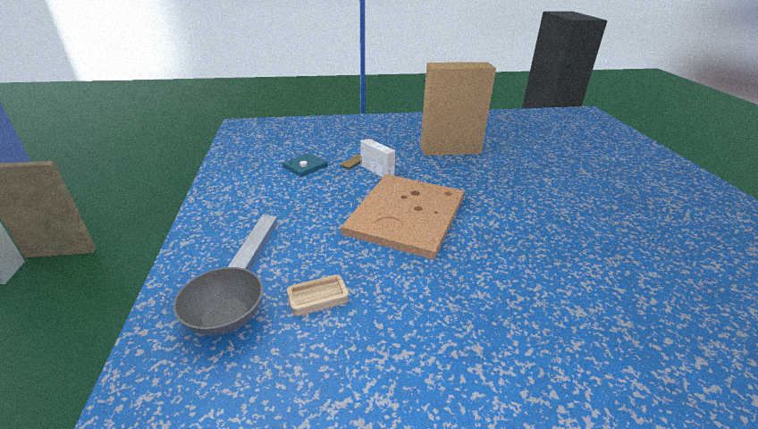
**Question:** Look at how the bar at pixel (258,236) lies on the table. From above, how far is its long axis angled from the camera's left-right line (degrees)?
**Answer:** 83°

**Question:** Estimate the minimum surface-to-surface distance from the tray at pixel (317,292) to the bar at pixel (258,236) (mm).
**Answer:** 79 mm

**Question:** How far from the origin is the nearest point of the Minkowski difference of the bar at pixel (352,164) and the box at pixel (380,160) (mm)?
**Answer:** 9 mm

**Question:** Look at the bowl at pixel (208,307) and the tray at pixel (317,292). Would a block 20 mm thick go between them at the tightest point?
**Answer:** yes

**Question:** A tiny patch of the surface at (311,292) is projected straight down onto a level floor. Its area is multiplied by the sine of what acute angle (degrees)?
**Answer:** 88°

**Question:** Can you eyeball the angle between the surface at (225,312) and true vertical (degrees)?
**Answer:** 90°

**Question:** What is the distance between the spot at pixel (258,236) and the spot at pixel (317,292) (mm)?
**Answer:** 167 mm

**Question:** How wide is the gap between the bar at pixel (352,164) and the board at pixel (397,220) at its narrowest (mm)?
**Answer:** 95 mm

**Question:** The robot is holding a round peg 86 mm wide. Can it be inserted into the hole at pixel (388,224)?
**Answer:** no

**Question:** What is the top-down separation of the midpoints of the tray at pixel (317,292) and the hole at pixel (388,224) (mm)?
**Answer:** 197 mm

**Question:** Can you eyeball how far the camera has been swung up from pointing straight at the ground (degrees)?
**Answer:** 56°

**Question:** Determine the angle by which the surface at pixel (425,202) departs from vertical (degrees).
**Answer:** 90°

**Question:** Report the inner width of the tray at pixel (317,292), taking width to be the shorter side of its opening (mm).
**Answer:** 36 mm

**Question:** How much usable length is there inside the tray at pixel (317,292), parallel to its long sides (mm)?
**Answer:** 69 mm

